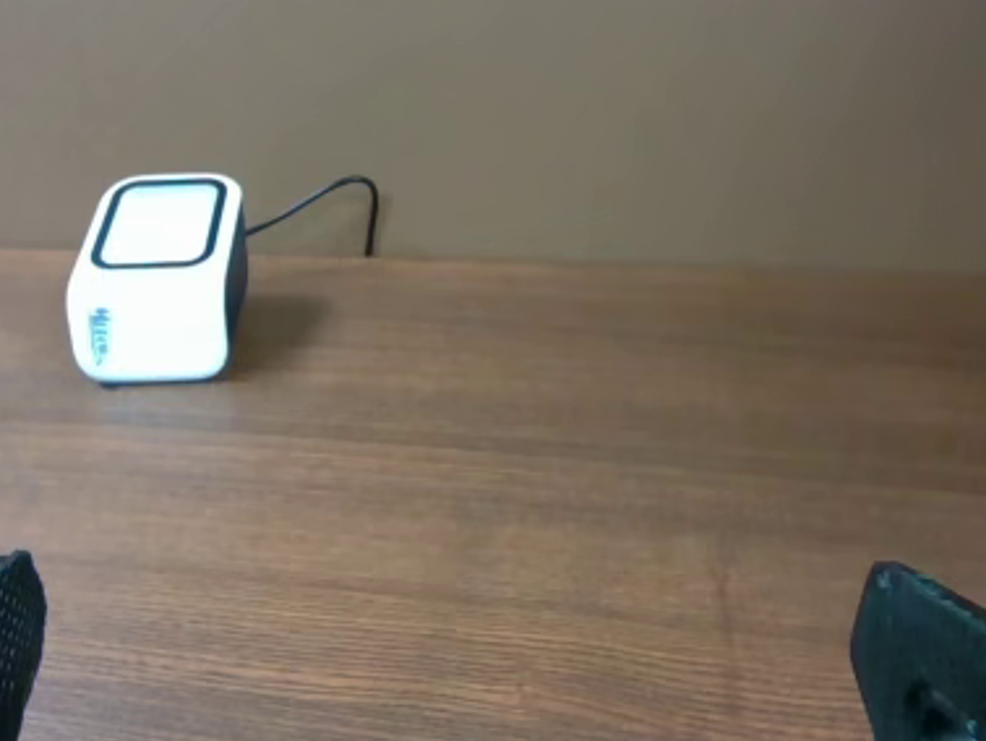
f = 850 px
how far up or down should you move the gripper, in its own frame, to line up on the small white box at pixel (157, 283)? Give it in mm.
Down 121 mm.
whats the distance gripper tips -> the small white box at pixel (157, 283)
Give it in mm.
412 mm.
